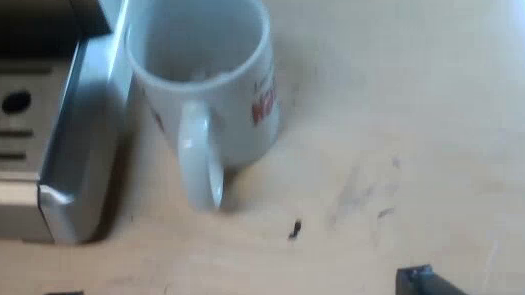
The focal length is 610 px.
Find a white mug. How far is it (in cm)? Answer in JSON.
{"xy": [199, 41], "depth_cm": 38.5}
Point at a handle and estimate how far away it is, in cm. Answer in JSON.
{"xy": [199, 156], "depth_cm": 32.3}
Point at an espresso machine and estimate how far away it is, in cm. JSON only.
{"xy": [14, 73], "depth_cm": 39.3}
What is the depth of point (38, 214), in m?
0.35
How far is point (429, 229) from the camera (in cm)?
36.5
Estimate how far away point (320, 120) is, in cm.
41.3
